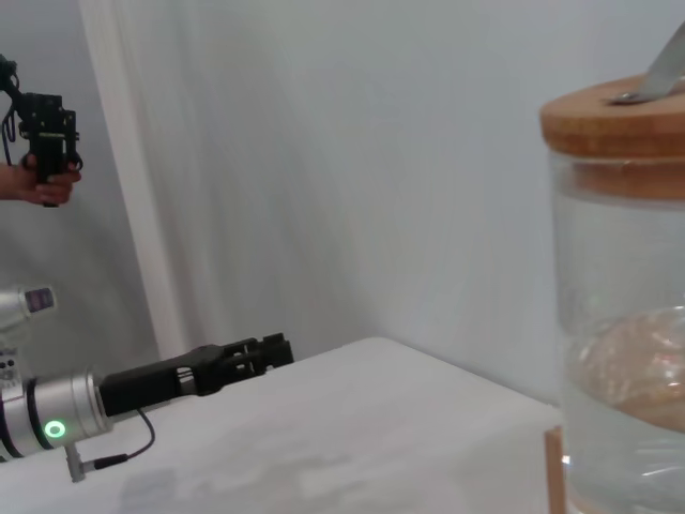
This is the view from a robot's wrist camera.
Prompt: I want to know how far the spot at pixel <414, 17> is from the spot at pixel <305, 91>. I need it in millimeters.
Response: around 261 mm

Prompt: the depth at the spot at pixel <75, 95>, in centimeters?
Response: around 139.9 cm

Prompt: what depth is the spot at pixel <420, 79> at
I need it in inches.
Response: around 28.6 in

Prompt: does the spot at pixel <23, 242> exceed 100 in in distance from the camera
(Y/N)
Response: N

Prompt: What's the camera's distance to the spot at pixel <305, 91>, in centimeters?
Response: around 93.4 cm

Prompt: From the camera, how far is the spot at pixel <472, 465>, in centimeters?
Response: around 57.6 cm

